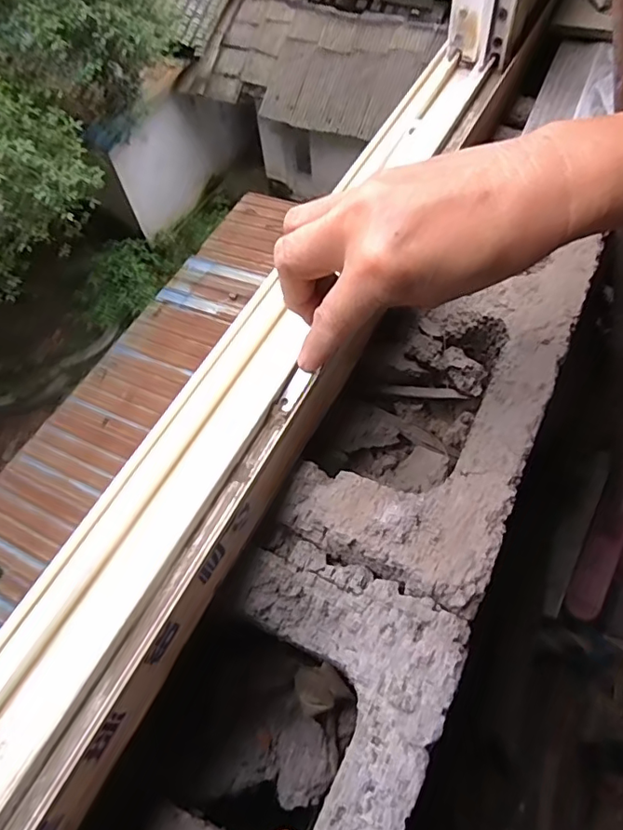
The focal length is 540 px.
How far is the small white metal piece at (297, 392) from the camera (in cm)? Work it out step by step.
Edges: (305, 371), (282, 412)
True size ≈ 2.5 cm
Size in the image = √((305 − 282)² + (412 − 371)²) = 47 px
Depth = focal length × true size / size in the image = 540 × 2.5 / 47 = 28.7 cm
